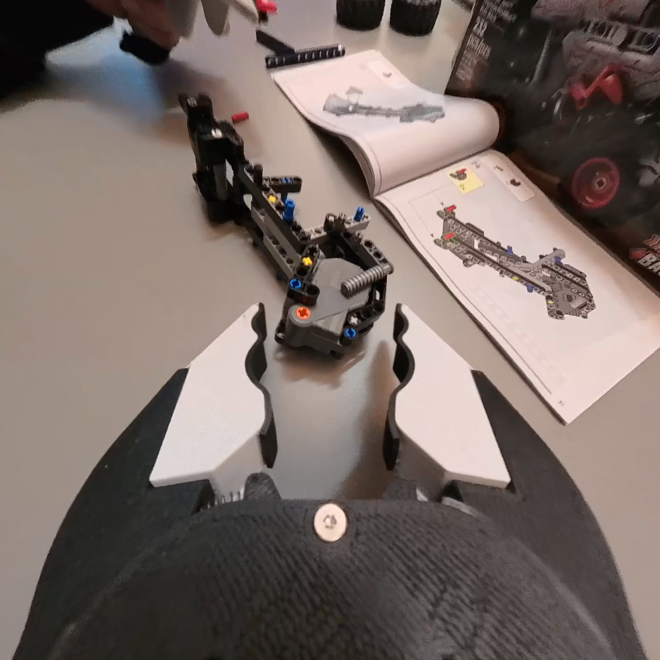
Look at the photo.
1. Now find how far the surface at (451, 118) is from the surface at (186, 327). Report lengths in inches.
10.0 inches.
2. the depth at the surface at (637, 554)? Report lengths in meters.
0.134 meters.
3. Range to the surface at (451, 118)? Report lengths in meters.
0.220 meters.
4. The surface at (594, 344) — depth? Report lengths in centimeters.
17.8 centimeters.
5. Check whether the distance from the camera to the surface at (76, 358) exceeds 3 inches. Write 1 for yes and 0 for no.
1
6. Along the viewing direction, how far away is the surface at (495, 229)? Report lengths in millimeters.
211 millimeters.
